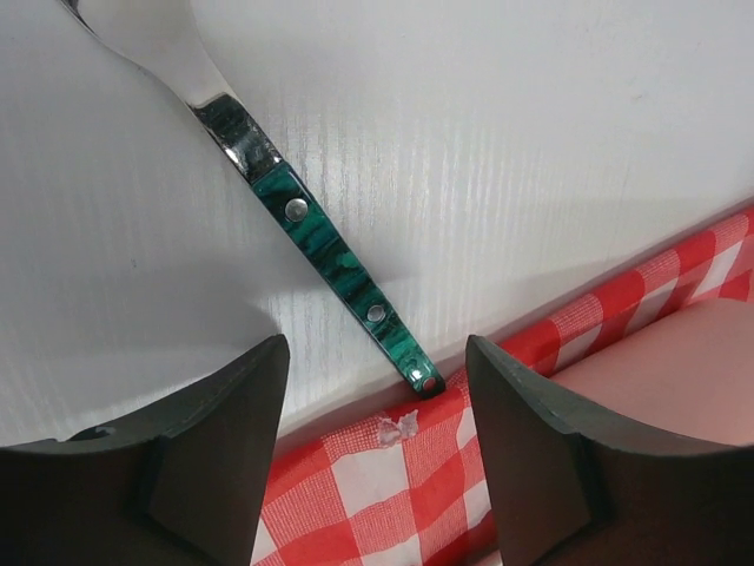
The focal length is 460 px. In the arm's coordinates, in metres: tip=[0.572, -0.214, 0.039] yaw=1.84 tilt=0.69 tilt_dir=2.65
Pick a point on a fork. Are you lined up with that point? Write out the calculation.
Fork: pixel (150, 32)
Where the gripper would land if lowered vertically: (346, 341)
Gap right in the picture ≈ -0.047 m
Gap up in the picture ≈ 0.090 m
Picture right, in the arm's axes = (cos(yaw), sin(yaw)) = (cos(1.84), sin(1.84)) = (-0.266, 0.964)
Picture up, in the arm's axes = (-sin(yaw), cos(yaw)) = (-0.964, -0.266)
Move = gap right · picture right + gap up · picture up = -0.047 · (-0.266, 0.964) + 0.090 · (-0.964, -0.266) = (-0.074, -0.069) m
Target = tip + move = (0.572, -0.214) + (-0.074, -0.069) = (0.498, -0.283) m
Distance to move = √((-0.074)² + (-0.069)²) = 0.101 m
Lined up (within 0.02 m)? 0.101 ≥ 0.02, so no
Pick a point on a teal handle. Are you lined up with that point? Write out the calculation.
Teal handle: pixel (284, 193)
Where the gripper would land if lowered vertically: (346, 341)
Gap right in the picture ≈ -0.020 m
Gap up in the picture ≈ 0.052 m
Picture right, in the arm's axes = (cos(yaw), sin(yaw)) = (cos(1.84), sin(1.84)) = (-0.266, 0.964)
Picture up, in the arm's axes = (-sin(yaw), cos(yaw)) = (-0.964, -0.266)
Move = gap right · picture right + gap up · picture up = -0.020 · (-0.266, 0.964) + 0.052 · (-0.964, -0.266) = (-0.045, -0.033) m
Target = tip + move = (0.572, -0.214) + (-0.045, -0.033) = (0.527, -0.247) m
Distance to move = √((-0.045)² + (-0.033)²) = 0.056 m
Lined up (within 0.02 m)? 0.056 ≥ 0.02, so no
